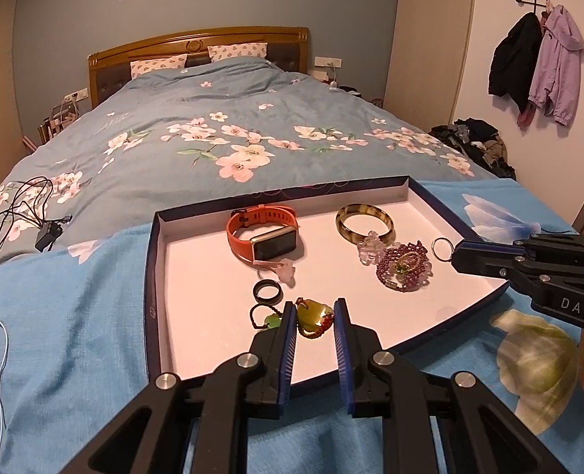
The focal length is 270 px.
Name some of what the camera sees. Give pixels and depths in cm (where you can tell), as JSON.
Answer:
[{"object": "orange smartwatch", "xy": [267, 237], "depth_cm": 22.1}, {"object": "yellow-green jade pendant", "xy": [316, 322], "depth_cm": 11.9}, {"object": "clear crystal bracelet", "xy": [370, 248]}, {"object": "shallow white-lined tray", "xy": [153, 290], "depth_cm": 17.8}, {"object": "pink charm", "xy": [286, 274], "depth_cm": 21.8}, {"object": "black ring", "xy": [268, 292]}]

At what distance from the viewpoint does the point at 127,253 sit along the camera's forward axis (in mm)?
232

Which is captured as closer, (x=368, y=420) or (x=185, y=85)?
(x=368, y=420)

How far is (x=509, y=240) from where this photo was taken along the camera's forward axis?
0.268 metres

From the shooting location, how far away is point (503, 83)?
1002 millimetres

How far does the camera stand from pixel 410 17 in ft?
5.277

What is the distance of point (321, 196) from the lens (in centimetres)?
28.9

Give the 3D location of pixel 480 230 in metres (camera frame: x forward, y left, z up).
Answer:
(0.282, -0.238, 0.009)

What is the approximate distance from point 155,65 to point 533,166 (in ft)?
8.401

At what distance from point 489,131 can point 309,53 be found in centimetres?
156.2

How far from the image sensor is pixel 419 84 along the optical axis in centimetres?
183.6

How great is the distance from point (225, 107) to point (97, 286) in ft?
2.915

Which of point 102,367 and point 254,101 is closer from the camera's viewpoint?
point 102,367

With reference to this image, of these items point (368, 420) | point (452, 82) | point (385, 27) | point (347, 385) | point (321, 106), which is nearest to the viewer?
point (347, 385)

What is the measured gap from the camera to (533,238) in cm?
14.1

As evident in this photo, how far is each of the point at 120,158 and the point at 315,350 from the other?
1.952ft

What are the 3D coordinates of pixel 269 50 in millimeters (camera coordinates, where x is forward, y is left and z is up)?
(1692, 204, 1420)

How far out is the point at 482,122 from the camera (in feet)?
4.240
